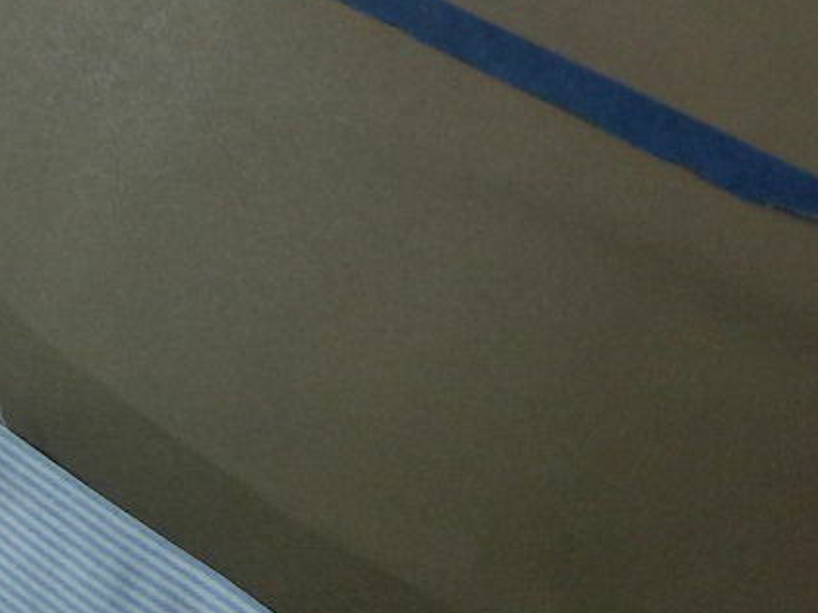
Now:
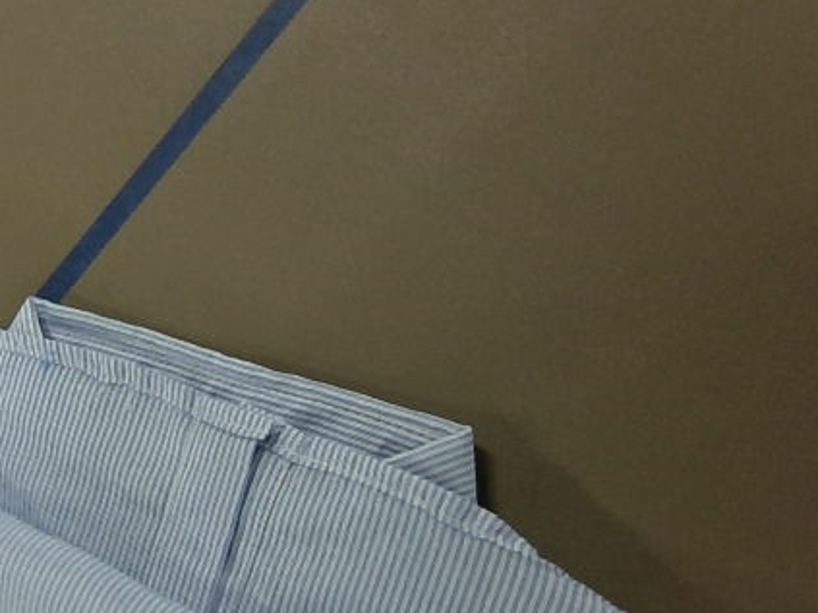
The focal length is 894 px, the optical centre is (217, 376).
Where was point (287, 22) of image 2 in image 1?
out of view
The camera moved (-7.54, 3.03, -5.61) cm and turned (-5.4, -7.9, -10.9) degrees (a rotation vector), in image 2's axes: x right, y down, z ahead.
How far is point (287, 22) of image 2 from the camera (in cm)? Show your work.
Same point in image 1: out of view, so can't triangulate
Estimated depth ≈ 29.7 cm
